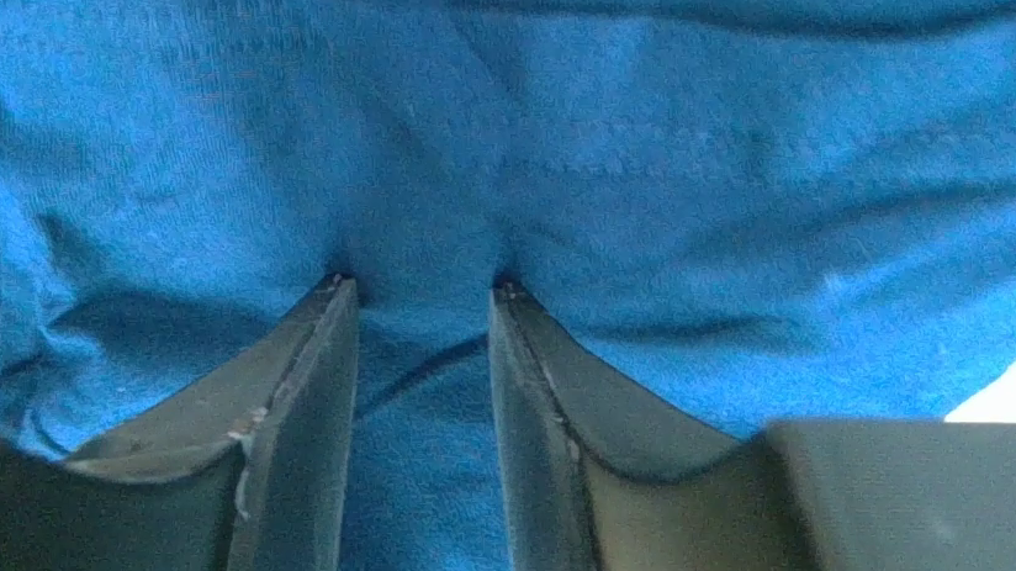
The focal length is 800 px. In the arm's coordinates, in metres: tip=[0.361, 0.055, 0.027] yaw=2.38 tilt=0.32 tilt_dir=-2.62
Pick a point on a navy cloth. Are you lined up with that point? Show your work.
Navy cloth: pixel (138, 38)
Spot straight below the gripper: (418, 295)
Offset right in the picture ≈ -0.043 m
Offset up in the picture ≈ 0.051 m
Picture right, in the arm's axes = (cos(yaw), sin(yaw)) = (cos(2.38), sin(2.38)) = (-0.724, 0.690)
Picture up, in the arm's axes = (-sin(yaw), cos(yaw)) = (-0.690, -0.724)
Move = offset right × picture right + offset up × picture up = -0.043 × (-0.724, 0.690) + 0.051 × (-0.690, -0.724) = (-0.004, -0.067) m
New position = tip + move = (0.361, 0.055) + (-0.004, -0.067) = (0.357, -0.012) m
Length of the move = √((-0.004)² + (-0.067)²) = 0.067 m
Lined up (within 0.02 m)? 0.067 ≥ 0.02, so no
